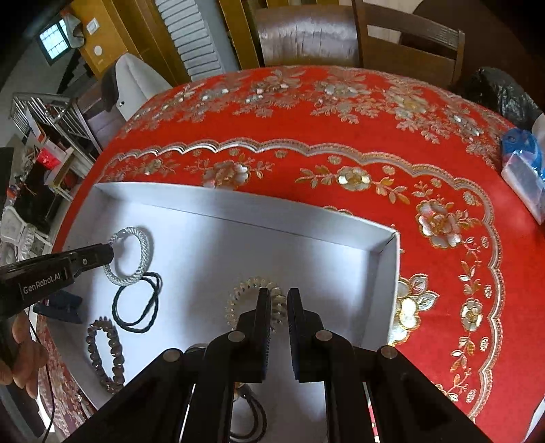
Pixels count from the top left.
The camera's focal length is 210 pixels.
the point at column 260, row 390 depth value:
11 cm.
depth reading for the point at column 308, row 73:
27 cm.
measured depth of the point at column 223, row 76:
32 cm.
